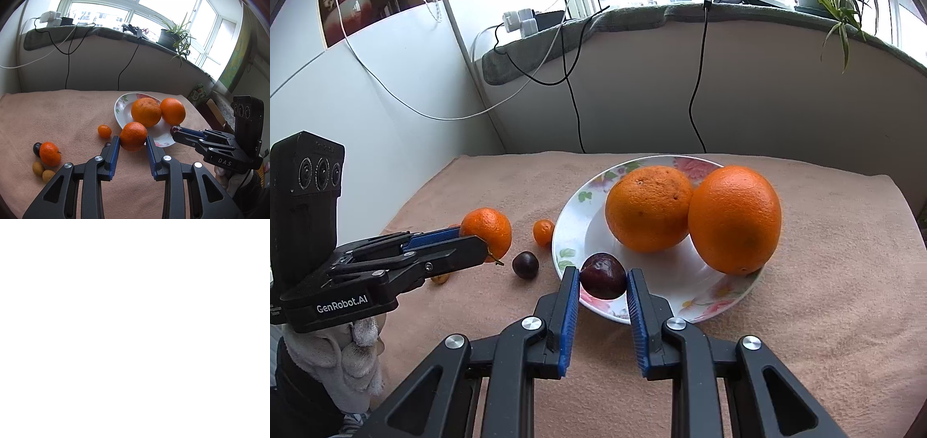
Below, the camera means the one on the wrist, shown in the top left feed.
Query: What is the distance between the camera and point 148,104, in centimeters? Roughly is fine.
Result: 23 cm.
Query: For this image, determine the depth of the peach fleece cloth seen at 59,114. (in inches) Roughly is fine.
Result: 8 in.
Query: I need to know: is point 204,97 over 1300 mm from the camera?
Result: No.
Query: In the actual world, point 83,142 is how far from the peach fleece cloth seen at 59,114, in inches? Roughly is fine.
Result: 4 in.
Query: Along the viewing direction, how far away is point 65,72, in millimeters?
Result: 328 mm.
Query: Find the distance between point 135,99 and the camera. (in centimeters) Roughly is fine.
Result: 30 cm.
